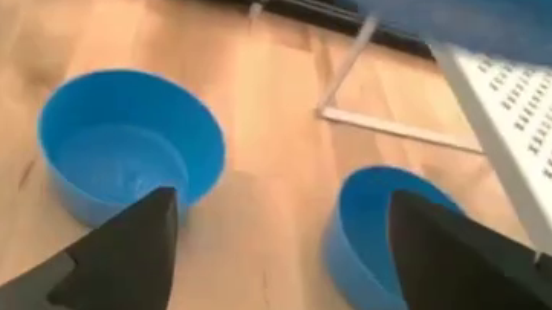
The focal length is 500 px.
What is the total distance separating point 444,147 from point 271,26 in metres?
0.263

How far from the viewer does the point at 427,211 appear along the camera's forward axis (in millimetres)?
93

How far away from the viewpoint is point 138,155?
0.376 metres

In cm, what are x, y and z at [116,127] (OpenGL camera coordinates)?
(-12.5, 2.2, -37.9)

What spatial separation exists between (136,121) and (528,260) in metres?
0.344

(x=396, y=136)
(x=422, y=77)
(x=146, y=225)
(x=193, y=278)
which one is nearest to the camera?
(x=146, y=225)

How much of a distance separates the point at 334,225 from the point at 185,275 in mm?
116

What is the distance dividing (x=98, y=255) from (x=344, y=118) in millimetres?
490

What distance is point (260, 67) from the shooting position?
0.565 m

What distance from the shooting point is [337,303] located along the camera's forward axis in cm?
37.0

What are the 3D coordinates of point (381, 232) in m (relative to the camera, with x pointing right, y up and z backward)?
(0.090, -0.067, -0.439)

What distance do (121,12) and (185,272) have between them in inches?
13.11

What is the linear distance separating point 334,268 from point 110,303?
12.67 inches

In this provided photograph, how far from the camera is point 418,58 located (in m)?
0.750

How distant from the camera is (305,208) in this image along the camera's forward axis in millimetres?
429

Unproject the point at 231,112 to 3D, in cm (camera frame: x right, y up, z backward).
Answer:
(-4.5, 4.2, -48.7)

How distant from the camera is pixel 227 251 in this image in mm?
363

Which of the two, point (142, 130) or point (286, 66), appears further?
point (286, 66)

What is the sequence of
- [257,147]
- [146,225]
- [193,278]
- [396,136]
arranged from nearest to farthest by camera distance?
[146,225]
[193,278]
[257,147]
[396,136]

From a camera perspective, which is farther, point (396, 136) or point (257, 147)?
point (396, 136)

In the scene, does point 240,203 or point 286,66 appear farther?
point 286,66

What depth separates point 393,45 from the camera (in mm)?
732

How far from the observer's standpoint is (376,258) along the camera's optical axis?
419mm
